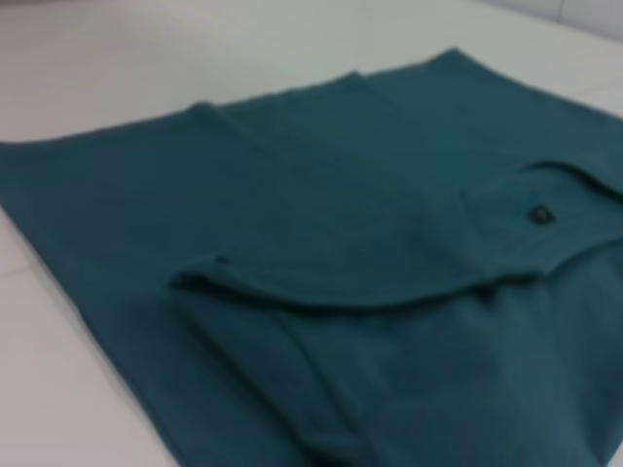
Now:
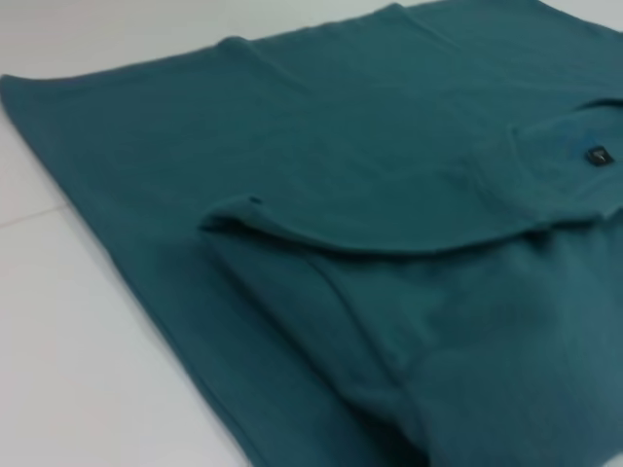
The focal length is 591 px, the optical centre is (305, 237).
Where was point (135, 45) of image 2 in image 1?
[108, 109]
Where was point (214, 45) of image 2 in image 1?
[185, 109]
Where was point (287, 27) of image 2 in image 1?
[254, 92]
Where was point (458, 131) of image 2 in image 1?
[412, 192]
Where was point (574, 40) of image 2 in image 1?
[519, 106]
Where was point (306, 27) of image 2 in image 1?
[271, 93]
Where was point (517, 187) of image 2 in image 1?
[465, 244]
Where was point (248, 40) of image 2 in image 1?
[217, 105]
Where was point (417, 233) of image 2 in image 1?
[372, 289]
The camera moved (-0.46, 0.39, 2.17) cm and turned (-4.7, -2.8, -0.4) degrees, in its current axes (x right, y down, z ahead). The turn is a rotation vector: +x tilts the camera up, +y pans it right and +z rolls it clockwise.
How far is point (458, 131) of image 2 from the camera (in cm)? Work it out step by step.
Same point in image 1: (412, 192)
Lens distortion: small
Corrected for the turn = (412, 192) rotated by (4.7, 2.8, 0.4) degrees = (444, 143)
Disparity in x = 444 - 458 = -14 px
Pixels from centre = 444 - 305 = 139 px
Depth = (focal length × move right - pixels from centre × move ahead) / disparity = (591 × (-0.46) - 139 × 2.17) / (-14) = (-271.86 - 301.63) / (-14) = -573.49 / (-14) = 41.0 cm
